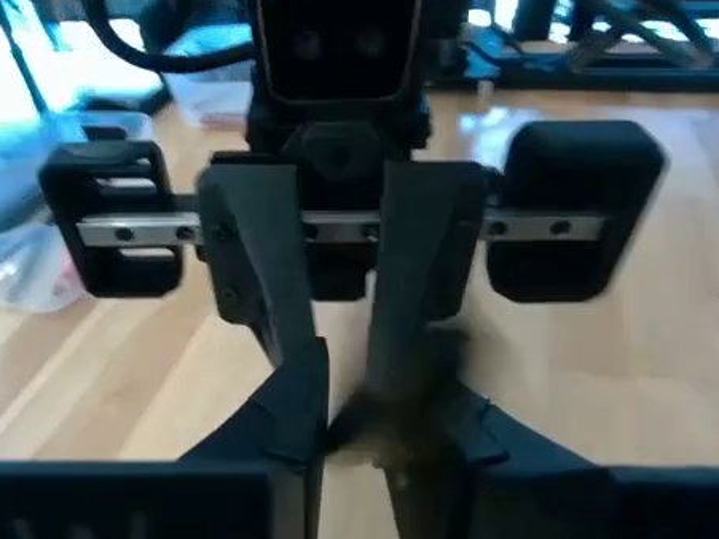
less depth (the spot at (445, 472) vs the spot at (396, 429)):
the spot at (445, 472)
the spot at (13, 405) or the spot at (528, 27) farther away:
the spot at (528, 27)
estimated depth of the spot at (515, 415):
31.1 cm
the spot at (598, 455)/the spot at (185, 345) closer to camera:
the spot at (598, 455)
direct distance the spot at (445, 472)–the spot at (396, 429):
2.2 cm
